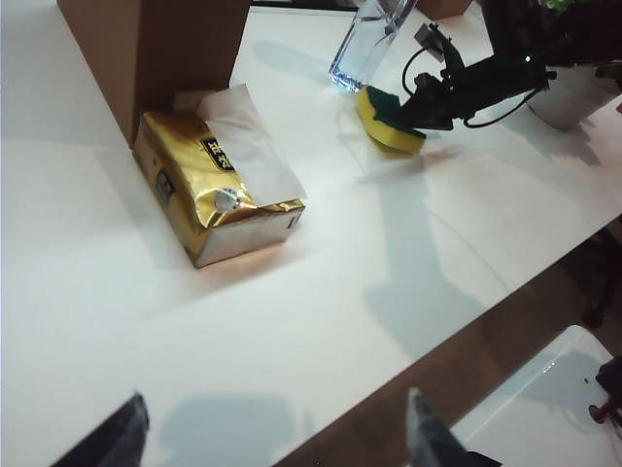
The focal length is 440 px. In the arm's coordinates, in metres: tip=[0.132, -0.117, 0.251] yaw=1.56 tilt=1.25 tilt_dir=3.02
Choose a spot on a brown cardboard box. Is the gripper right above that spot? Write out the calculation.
Brown cardboard box: at (148, 49)
Spot straight below the gripper: below the image
Error right in the image ≈ -0.099 m
Error up in the image ≈ 0.305 m
Image right, in the arm's axes = (cos(yaw), sin(yaw)) = (cos(1.56), sin(1.56)) = (0.011, 1.000)
Image up, in the arm's axes = (-sin(yaw), cos(yaw)) = (-1.000, 0.011)
Move = error right × image right + error up × image up = -0.099 × (0.011, 1.000) + 0.305 × (-1.000, 0.011) = (-0.306, -0.096) m
New position = tip + move = (0.132, -0.117) + (-0.306, -0.096) = (-0.174, -0.213) m
Distance to move = √((-0.306)² + (-0.096)²) = 0.321 m
Lined up (within 0.02 m)? 0.321 ≥ 0.02, so no
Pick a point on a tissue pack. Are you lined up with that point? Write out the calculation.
Tissue pack: at (217, 221)
Spot straight below the gripper: below the image
Error right in the image ≈ -0.017 m
Error up in the image ≈ 0.204 m
Image right, in the arm's axes = (cos(yaw), sin(yaw)) = (cos(1.56), sin(1.56)) = (0.011, 1.000)
Image up, in the arm's axes = (-sin(yaw), cos(yaw)) = (-1.000, 0.011)
Move = error right × image right + error up × image up = -0.017 × (0.011, 1.000) + 0.204 × (-1.000, 0.011) = (-0.204, -0.015) m
New position = tip + move = (0.132, -0.117) + (-0.204, -0.015) = (-0.072, -0.132) m
Distance to move = √((-0.204)² + (-0.015)²) = 0.205 m
Lined up (within 0.02 m)? 0.205 ≥ 0.02, so no
